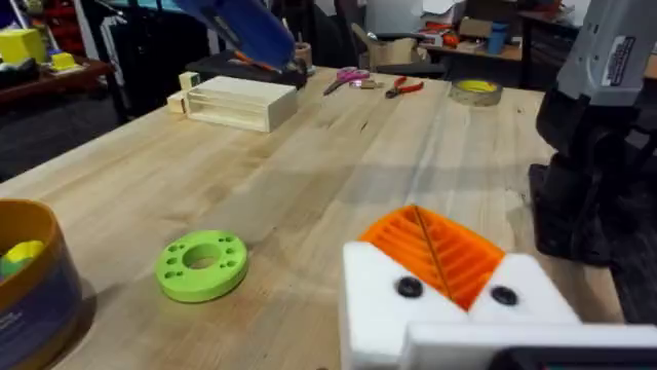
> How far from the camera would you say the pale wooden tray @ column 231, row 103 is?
27.2in
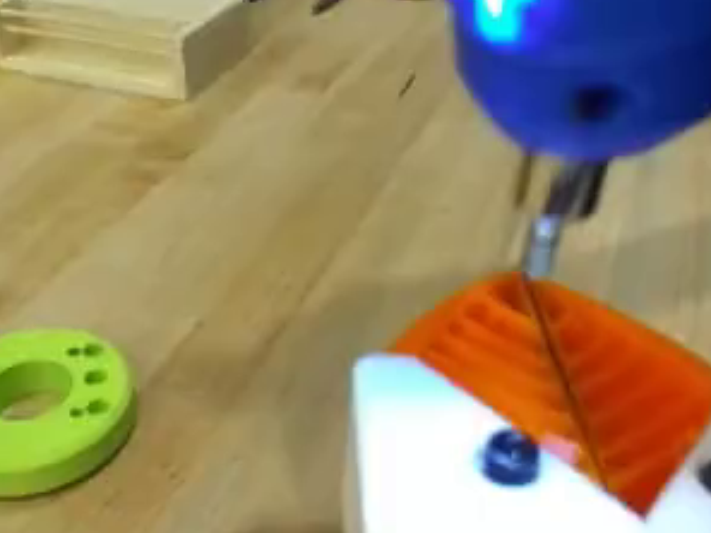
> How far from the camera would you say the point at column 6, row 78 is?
27.2in
